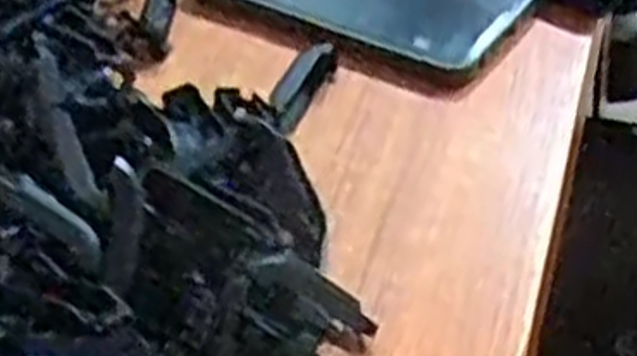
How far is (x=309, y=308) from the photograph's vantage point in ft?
1.271

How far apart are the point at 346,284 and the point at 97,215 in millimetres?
97

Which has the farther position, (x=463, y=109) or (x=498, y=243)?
(x=463, y=109)

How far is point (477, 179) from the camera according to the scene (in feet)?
1.517

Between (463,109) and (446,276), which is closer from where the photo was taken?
(446,276)

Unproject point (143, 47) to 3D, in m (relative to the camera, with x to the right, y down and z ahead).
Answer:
(-0.082, -0.062, 0.549)

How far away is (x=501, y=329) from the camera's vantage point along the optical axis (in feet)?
1.342

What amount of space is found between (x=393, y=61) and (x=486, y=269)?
0.415 ft

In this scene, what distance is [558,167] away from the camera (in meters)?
0.457

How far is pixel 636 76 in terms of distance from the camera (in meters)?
1.387

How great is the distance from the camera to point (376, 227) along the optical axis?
45.1cm

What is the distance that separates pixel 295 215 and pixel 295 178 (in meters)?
0.015

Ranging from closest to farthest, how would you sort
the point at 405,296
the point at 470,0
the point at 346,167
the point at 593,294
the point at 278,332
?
the point at 278,332 < the point at 405,296 < the point at 346,167 < the point at 470,0 < the point at 593,294

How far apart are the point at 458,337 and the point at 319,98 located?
14.9 cm

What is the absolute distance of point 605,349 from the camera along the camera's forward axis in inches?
33.92

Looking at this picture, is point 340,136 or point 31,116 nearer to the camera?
point 31,116

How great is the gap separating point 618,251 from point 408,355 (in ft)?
1.691

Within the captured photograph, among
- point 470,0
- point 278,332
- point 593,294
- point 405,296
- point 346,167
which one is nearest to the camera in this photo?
point 278,332

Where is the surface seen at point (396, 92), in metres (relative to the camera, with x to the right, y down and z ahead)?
(0.035, -0.038, 0.510)

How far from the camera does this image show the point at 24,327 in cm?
36.8

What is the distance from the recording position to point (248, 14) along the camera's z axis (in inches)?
22.03

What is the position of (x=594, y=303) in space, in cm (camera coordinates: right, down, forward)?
(21.0, 9.6, 87.7)

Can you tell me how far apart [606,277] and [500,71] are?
42.2 centimetres
